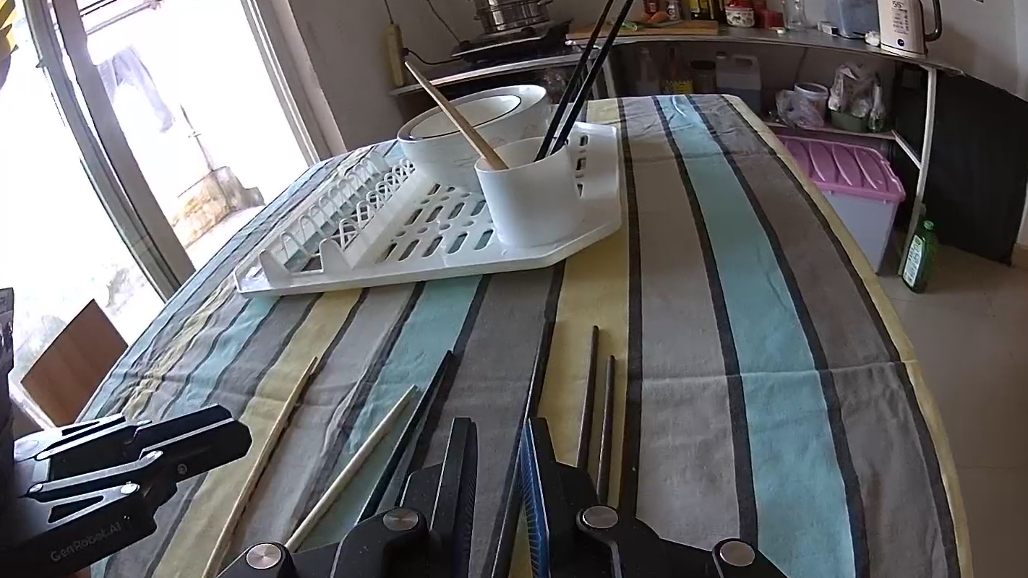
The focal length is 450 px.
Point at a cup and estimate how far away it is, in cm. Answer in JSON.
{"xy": [532, 199], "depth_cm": 29.0}
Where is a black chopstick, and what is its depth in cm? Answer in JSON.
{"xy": [548, 137], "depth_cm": 30.7}
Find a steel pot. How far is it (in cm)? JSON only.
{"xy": [507, 3], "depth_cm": 117.3}
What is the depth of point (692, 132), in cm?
43.7
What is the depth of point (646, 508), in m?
0.165
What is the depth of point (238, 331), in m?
0.363
